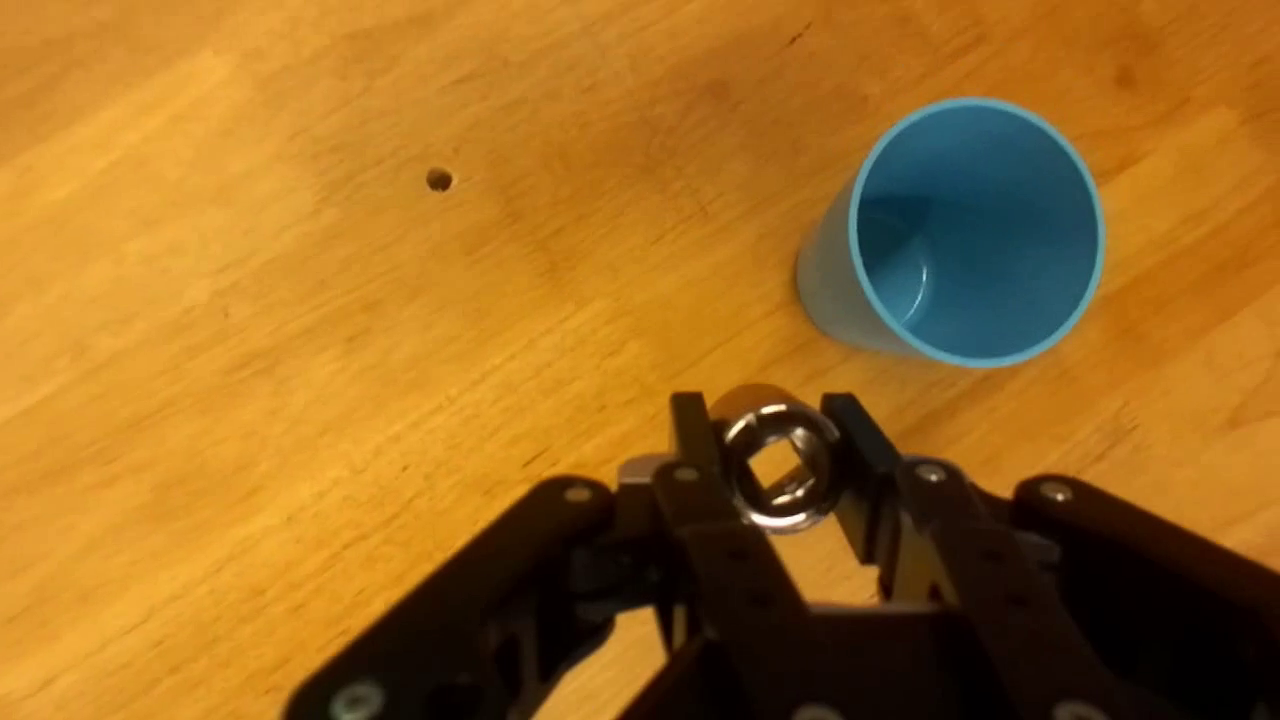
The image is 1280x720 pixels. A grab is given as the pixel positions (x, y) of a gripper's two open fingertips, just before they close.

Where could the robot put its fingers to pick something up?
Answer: [[836, 152], [925, 385]]

